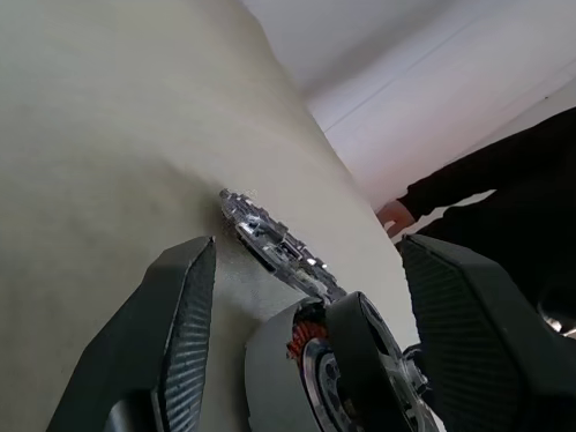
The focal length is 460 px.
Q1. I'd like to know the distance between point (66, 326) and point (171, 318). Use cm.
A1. Estimated: 7.5 cm.

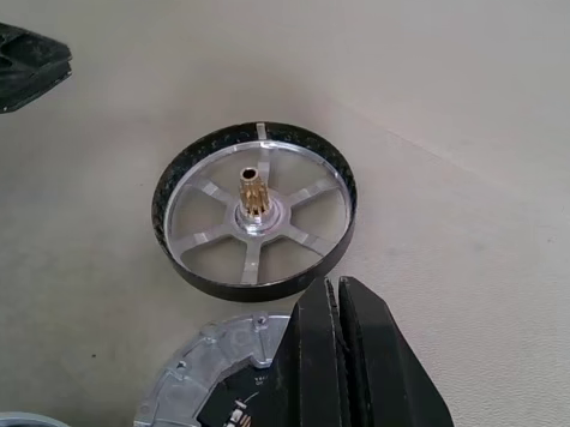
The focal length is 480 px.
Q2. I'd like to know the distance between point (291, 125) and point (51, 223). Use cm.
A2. Estimated: 12.1 cm.

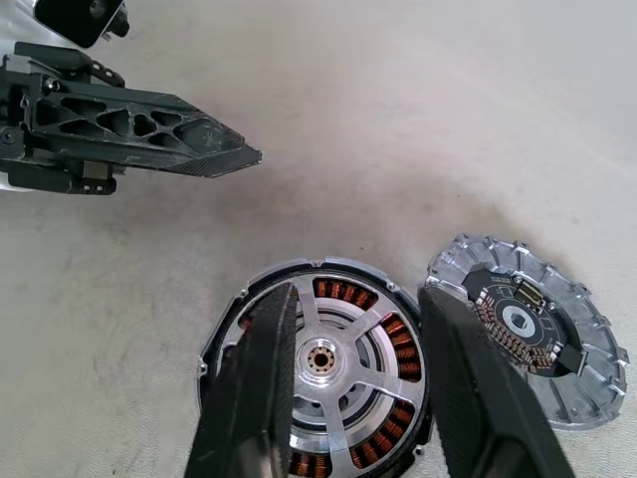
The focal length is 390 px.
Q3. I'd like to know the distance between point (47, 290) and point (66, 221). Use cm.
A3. Estimated: 4.6 cm.

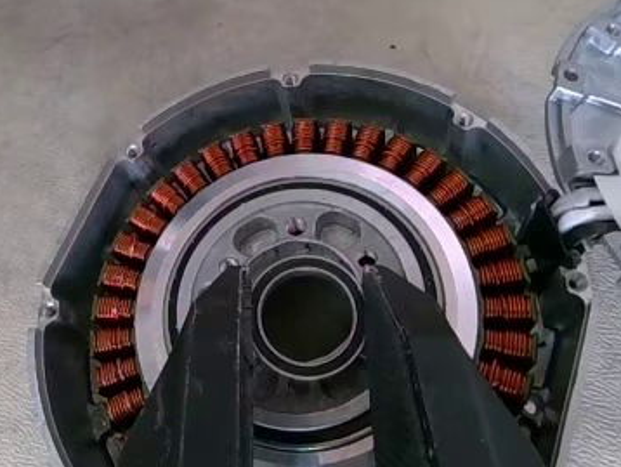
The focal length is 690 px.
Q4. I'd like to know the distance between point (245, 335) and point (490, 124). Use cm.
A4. Estimated: 6.7 cm.

